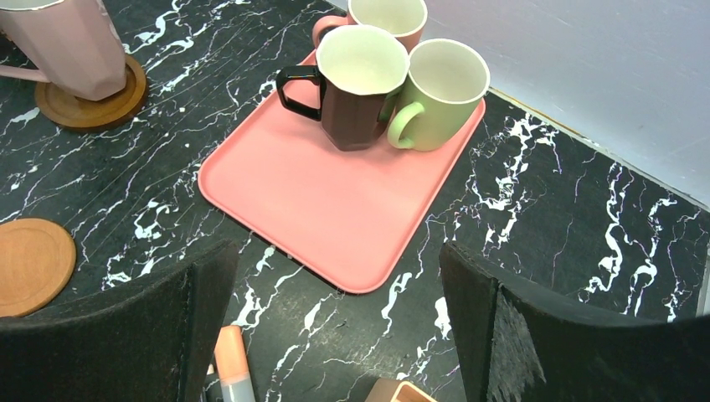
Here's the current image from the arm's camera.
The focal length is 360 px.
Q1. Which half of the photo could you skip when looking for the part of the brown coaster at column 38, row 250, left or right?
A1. Right.

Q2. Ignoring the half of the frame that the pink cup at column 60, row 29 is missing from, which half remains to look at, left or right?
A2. Left.

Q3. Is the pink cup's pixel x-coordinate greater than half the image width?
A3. No.

